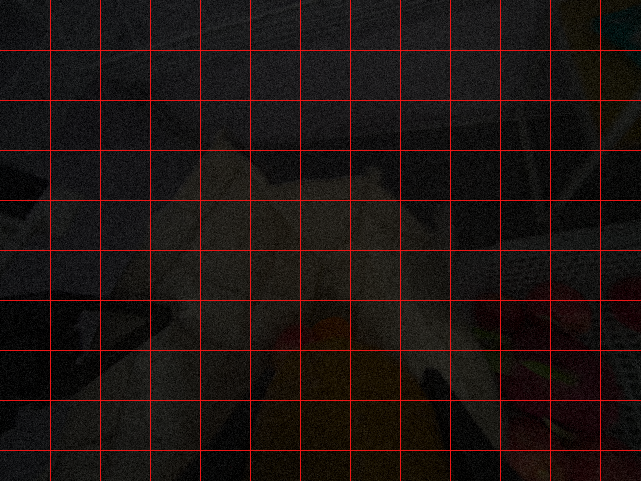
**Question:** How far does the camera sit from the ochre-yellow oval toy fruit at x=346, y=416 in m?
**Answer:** About 0.063m from the camera.

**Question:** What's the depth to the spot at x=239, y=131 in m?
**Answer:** It's roughly 0.686m from the lens.

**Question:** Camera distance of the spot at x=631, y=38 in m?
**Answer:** It's 0.216m away.

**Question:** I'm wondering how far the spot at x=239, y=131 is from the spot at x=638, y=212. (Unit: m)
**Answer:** Around 0.752m, point to point.

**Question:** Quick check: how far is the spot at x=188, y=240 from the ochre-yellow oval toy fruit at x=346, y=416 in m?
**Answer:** About 0.235m, straight-line.

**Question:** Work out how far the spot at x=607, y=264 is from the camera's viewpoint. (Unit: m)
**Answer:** Maybe 0.259m.

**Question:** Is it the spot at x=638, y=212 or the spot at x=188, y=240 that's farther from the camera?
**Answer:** The farther one is the spot at x=638, y=212.

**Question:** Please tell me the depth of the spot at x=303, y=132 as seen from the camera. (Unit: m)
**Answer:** The spot at x=303, y=132 sits about 0.629m away.

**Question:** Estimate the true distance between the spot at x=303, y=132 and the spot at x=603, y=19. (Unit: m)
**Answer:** Looks like 0.507m.

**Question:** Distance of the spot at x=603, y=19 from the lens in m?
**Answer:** I'd say 0.241m.

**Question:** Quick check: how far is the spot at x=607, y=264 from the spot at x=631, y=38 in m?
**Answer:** About 0.206m, straight-line.

